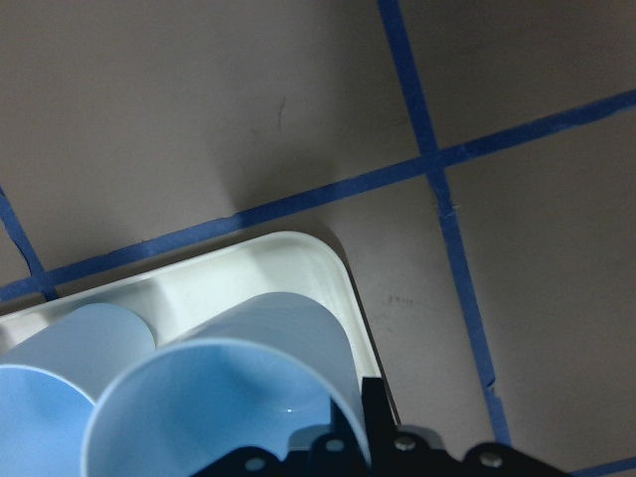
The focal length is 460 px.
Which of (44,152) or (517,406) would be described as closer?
(44,152)

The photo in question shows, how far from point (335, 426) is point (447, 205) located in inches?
6.57

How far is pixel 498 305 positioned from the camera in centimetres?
27.7

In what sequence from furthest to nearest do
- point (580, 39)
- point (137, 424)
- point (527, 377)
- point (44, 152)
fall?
point (527, 377), point (44, 152), point (580, 39), point (137, 424)

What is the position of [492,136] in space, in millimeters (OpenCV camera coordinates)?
(92, -56, 248)

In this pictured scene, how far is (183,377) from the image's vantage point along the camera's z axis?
0.576 feet

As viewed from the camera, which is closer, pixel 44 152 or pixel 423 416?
pixel 44 152

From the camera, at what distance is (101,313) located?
0.26 metres

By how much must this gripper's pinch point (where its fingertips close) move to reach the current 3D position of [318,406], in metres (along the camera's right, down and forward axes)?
(-0.013, 0.017, 0.045)

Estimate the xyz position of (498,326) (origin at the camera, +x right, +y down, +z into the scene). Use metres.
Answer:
(0.109, 0.053, 0.282)

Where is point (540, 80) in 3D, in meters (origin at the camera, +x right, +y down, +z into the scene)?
(0.114, -0.083, 0.239)

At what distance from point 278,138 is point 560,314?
198 mm

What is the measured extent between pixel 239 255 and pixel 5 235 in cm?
13.9

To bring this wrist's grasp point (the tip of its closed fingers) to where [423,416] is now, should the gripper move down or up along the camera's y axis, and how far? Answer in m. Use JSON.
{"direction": "down", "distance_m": 0.058}

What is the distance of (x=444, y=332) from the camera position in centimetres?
28.3

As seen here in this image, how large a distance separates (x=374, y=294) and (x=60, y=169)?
193 mm

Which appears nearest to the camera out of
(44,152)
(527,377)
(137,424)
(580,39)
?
(137,424)

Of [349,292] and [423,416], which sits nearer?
[349,292]

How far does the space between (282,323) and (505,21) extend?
0.19 meters

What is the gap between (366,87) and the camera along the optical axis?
9.52 inches

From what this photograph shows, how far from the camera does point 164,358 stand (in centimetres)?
16.3

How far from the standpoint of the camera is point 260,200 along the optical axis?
26.0 centimetres

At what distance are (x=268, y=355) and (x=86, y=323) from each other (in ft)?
0.35

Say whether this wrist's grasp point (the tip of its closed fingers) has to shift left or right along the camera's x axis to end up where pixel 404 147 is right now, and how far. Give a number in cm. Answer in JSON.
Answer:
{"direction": "right", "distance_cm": 3.3}

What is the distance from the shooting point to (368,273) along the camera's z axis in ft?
0.89

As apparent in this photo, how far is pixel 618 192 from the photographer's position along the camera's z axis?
25.6 centimetres

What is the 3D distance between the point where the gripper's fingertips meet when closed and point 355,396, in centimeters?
1.9
